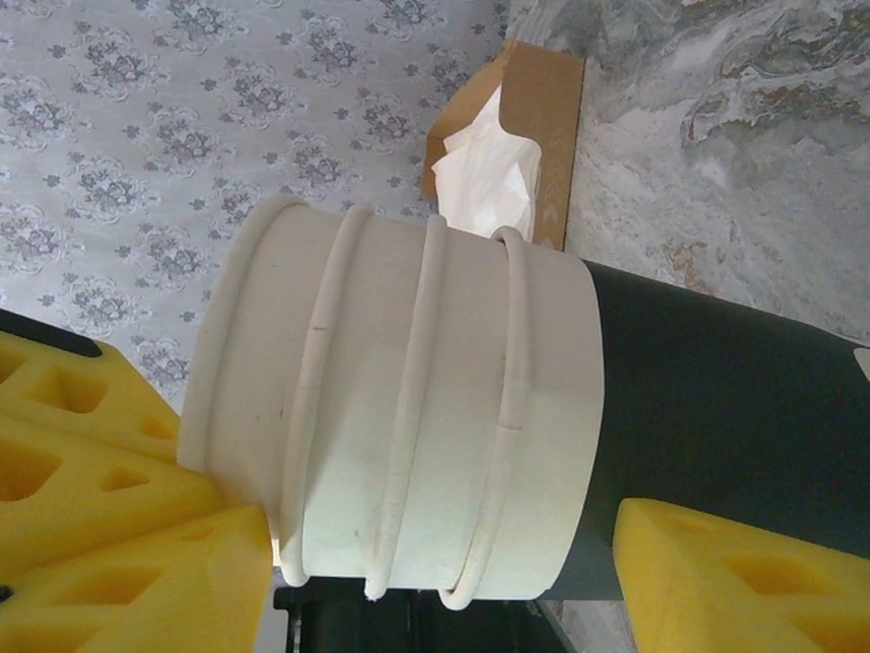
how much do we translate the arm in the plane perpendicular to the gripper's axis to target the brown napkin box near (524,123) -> right: 56 millimeters, up: 46 millimeters
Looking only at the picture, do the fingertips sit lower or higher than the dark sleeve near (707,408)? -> lower
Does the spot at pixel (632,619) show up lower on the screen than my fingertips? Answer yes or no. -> yes
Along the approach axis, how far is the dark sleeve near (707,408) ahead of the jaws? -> 12 millimeters
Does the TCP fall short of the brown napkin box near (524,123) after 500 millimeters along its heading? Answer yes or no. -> no
